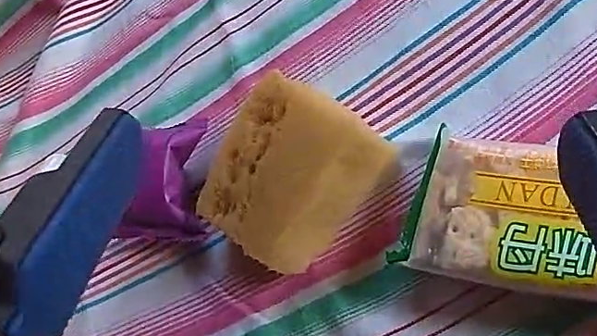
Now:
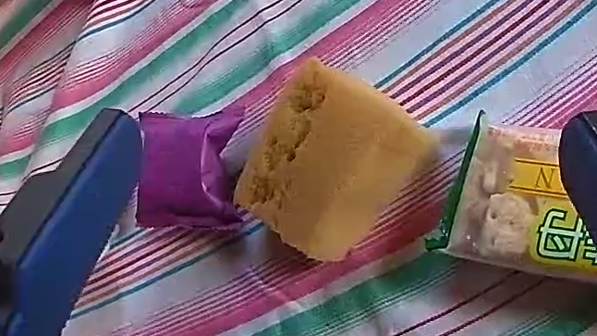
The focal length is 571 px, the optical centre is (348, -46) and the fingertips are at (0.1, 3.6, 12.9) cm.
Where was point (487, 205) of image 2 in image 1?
[448, 218]
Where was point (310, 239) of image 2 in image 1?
[272, 251]
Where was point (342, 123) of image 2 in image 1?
[304, 136]
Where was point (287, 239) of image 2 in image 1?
[249, 251]
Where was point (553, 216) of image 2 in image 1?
[514, 229]
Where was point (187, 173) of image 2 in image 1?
[150, 184]
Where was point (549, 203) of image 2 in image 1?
[510, 216]
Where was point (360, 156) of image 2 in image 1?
[322, 169]
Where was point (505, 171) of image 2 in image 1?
[465, 185]
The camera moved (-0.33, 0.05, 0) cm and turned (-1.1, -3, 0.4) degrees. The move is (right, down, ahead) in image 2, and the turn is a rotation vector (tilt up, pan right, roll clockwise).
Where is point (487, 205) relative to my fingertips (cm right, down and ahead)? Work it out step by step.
Same point in image 1: (448, 218)
Lens distortion: too large to triangulate
Depth ≈ 16.6 cm
Right of the camera ≈ 4.4 cm
Down from the camera ≈ 8.0 cm
From the fingertips = (right, down, depth) - fingertips = (4.4, 8.0, 16.6) - (0.1, 3.6, 12.9) = (4.3, 4.4, 3.7) cm
Between the fingers? no
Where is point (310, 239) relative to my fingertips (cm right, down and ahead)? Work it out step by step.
Same point in image 1: (272, 251)
Lens distortion: too large to triangulate
Depth ≈ 18.1 cm
Right of the camera ≈ -1.3 cm
Down from the camera ≈ 9.9 cm
From the fingertips = (right, down, depth) - fingertips = (-1.3, 9.9, 18.1) - (0.1, 3.6, 12.9) = (-1.4, 6.3, 5.2) cm
Between the fingers? no
